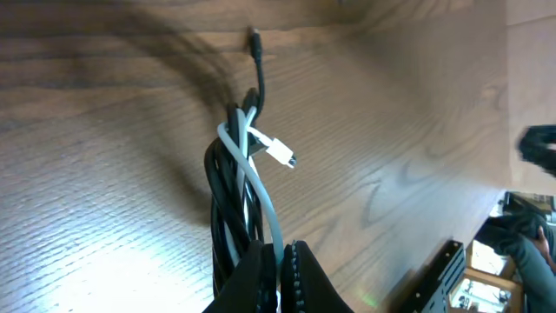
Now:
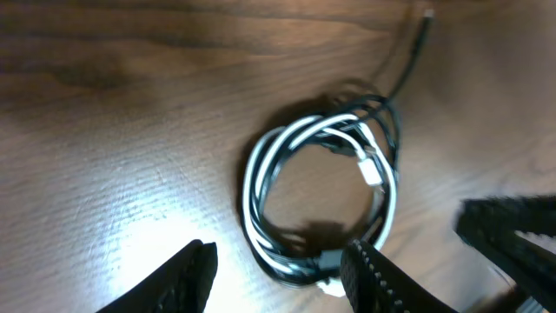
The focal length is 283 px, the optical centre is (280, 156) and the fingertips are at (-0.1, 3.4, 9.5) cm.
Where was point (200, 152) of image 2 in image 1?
[105, 180]
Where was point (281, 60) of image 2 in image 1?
[175, 90]
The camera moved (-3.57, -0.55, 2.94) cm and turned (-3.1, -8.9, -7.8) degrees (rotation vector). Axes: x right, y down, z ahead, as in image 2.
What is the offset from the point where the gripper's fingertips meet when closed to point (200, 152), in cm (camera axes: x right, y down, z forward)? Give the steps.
Match in image 1: (105, 180)
Lens distortion: small
Without the rotation = (105, 180) rotated by (3.1, 8.9, 7.8) degrees = (160, 144)
Shift in x = 160 - 200 = -40 px
Pixels from centre = 160 - 280 = -120 px
Depth = (focal length × move right - pixels from centre × move ahead) / shift = (283 × (-3.57) - (-120) × 2.94) / (-40) = (-1010.31 - (-352.8)) / (-40) = -657.51 / (-40) = 16.4 cm
Right of the camera = (x - centre x) × depth / focal length = (200 - 280) × 16.4 / 283 = -4.6 cm
Down from the camera = (y - centre y) × depth / focal length = (152 - 156) × 16.4 / 283 = -0.2 cm
Offset = (right, down, depth) - fingertips = (-4.6, -0.2, 16.4) - (-0.1, 3.4, 9.5) = (-4.5, -3.6, 6.9) cm
Would the fingertips close on that exact spot? no
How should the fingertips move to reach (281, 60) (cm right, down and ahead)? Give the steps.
Match in image 1: (175, 90)
Lens distortion: small
Without the rotation = (175, 90) rotated by (3.1, 8.9, 7.8) degrees = (232, 66)
Shift in x = 232 - 281 = -49 px
Pixels from centre = 232 - 280 = -48 px
Depth = (focal length × move right - pixels from centre × move ahead) / shift = (283 × (-3.57) - (-48) × 2.94) / (-49) = (-1010.31 - (-141.12)) / (-49) = -869.19 / (-49) = 17.7 cm
Right of the camera = (x - centre x) × depth / focal length = (281 - 280) × 17.7 / 283 = 0.1 cm
Down from the camera = (y - centre y) × depth / focal length = (60 - 156) × 17.7 / 283 = -6.0 cm
Offset = (right, down, depth) - fingertips = (0.1, -6.0, 17.7) - (-0.1, 3.4, 9.5) = (0.2, -9.4, 8.2) cm
Would the fingertips close on that exact spot? no
